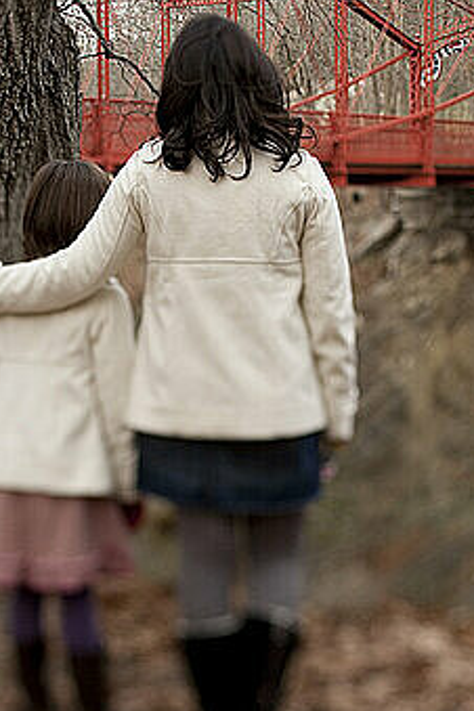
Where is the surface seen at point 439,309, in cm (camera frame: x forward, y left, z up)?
(1055, -178, 41)

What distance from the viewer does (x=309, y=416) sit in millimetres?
2530

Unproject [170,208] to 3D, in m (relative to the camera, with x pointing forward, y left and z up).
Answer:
(2.54, 0.14, 0.31)

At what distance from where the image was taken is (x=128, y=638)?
312 cm

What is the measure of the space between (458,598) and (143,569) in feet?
4.61

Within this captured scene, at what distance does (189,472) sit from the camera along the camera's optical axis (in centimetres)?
250

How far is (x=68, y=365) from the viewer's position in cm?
260

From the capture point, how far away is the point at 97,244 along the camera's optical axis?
100 inches

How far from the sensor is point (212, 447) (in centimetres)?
249

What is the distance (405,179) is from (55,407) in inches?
500

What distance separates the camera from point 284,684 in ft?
8.55

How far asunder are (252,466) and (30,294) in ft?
1.99

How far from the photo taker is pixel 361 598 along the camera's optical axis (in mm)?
3760

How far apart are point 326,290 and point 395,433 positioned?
9.15 ft

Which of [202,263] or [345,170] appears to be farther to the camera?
[345,170]

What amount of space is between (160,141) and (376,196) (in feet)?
44.1

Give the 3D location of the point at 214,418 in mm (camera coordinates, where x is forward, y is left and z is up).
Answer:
(2481, 46, -130)

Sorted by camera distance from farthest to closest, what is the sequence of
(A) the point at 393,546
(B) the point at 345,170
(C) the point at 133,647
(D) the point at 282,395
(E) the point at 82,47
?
(B) the point at 345,170 → (E) the point at 82,47 → (A) the point at 393,546 → (C) the point at 133,647 → (D) the point at 282,395

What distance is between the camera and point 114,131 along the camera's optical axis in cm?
862

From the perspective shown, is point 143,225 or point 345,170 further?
point 345,170

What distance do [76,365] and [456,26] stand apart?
9.67m

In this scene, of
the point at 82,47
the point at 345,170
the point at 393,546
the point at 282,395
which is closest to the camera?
the point at 282,395

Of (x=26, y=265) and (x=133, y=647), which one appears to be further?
(x=133, y=647)
